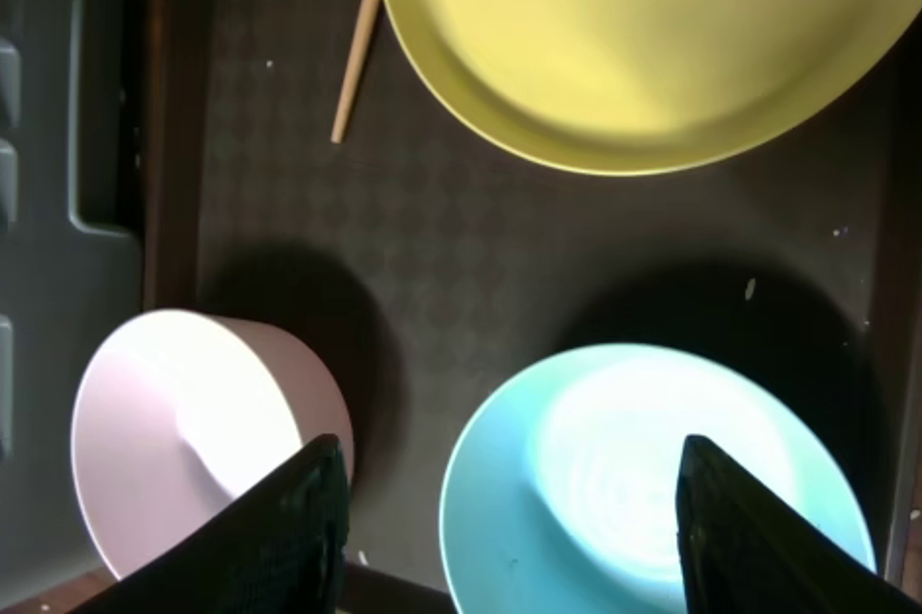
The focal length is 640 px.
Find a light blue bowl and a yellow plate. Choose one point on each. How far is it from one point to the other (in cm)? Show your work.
Light blue bowl: at (563, 463), depth ≈ 22.8 cm
Yellow plate: at (630, 36), depth ≈ 21.5 cm
Offset in the image plane ≈ 15.0 cm
Depth offset = 22.8 - 21.5 = 1.3 cm
Straight-line distance = √(offset in the image plane² + depth offset²) = √(15.0² + 1.3²) = 15.1 cm
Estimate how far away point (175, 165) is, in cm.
29.5
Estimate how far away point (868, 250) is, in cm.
19.4
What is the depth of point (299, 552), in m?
0.08
